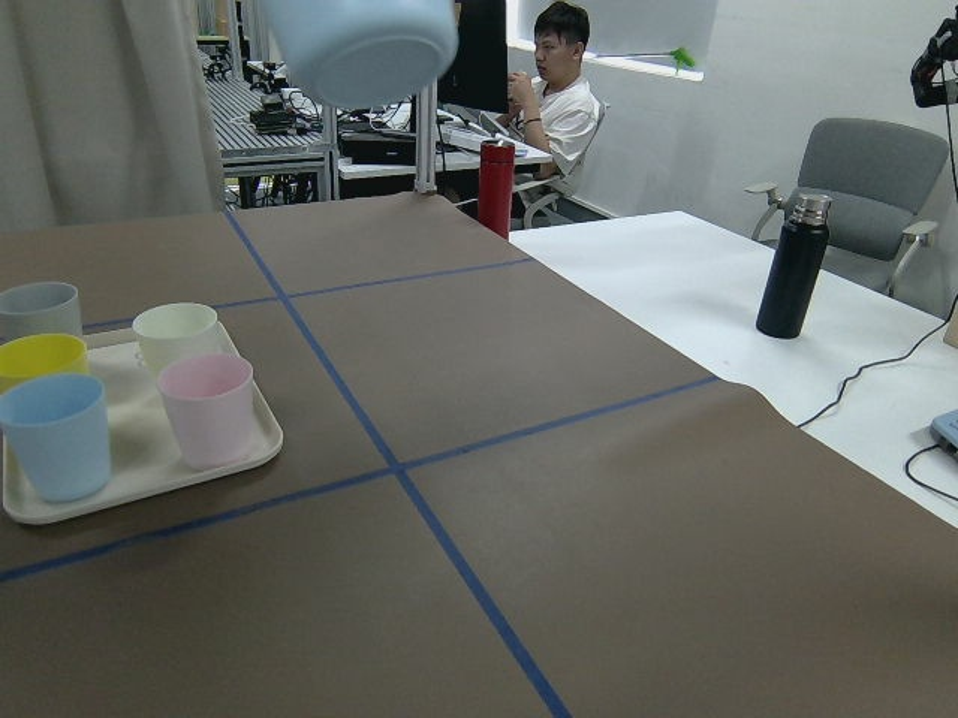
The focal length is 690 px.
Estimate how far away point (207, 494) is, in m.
0.579
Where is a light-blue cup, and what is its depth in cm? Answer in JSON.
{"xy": [54, 425], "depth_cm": 51.2}
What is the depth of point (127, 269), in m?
0.979
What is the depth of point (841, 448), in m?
0.867
